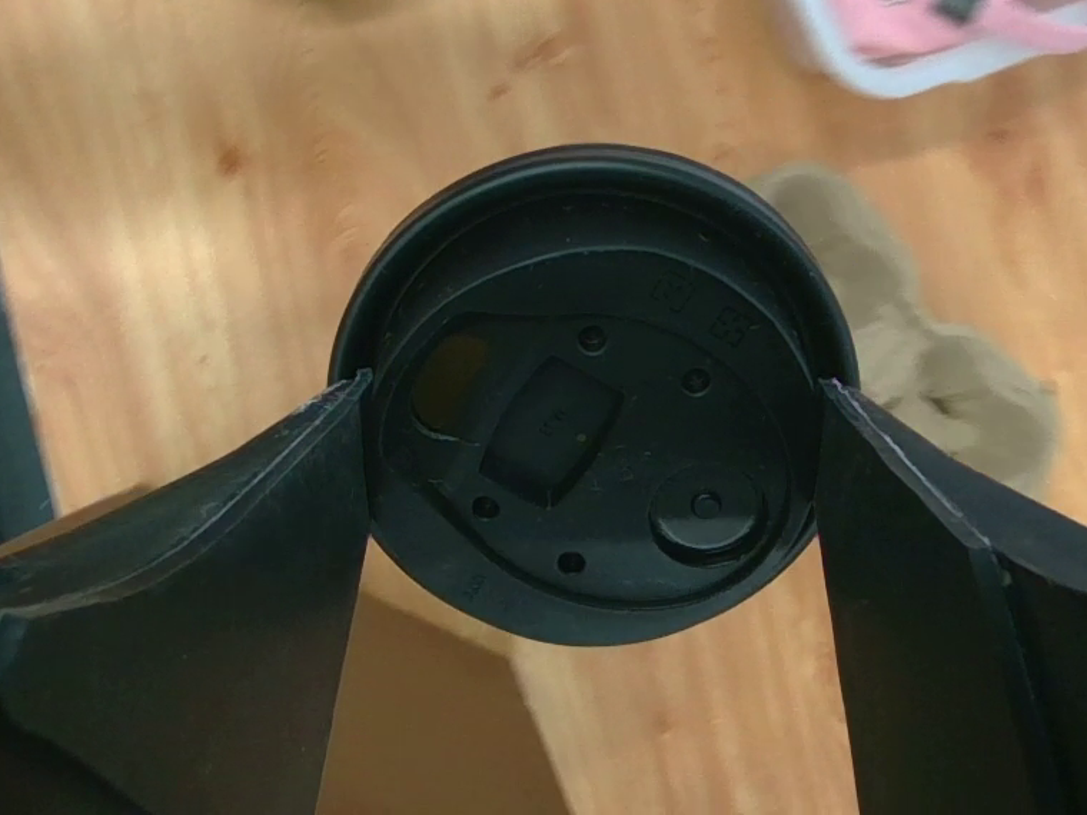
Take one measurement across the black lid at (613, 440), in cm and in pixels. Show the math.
Actual size ≈ 8.1 cm
Edge pixels: (536, 153), (665, 632)
Apparent size = √((665 − 536)² + (632 − 153)²) = 496 px
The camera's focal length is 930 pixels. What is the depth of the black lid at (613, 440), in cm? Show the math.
Distance from the camera = focal length × actual size ÷ apparent size = 930 × 8.1 ÷ 496 = 15.2 cm
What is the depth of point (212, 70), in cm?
46.6
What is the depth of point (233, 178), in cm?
46.6
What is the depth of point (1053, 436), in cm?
46.3
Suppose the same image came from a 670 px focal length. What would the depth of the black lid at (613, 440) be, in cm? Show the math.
Distance from the camera = focal length × actual size ÷ apparent size = 670 × 8.1 ÷ 496 = 10.9 cm
